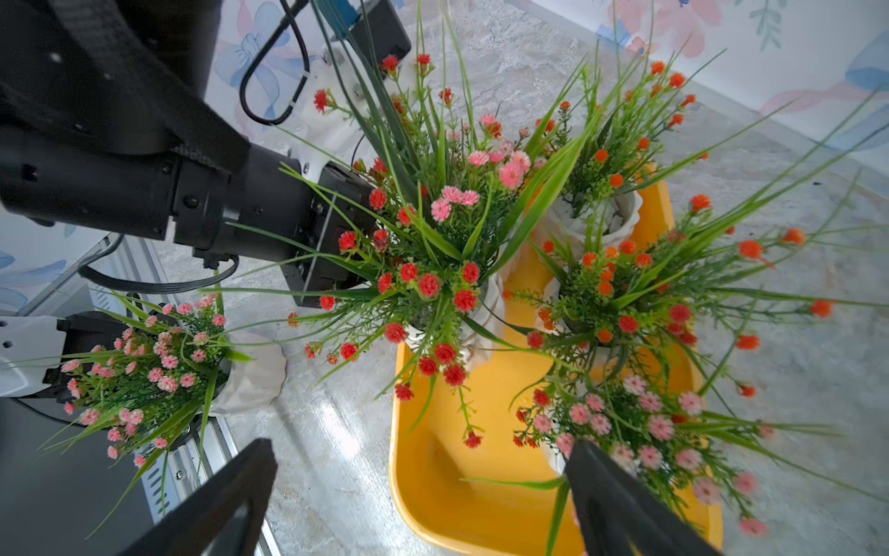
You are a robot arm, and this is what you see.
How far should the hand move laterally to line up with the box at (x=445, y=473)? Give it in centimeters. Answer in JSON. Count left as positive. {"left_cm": -1.9}
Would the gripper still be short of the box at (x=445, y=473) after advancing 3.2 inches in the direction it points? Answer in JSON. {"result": true}
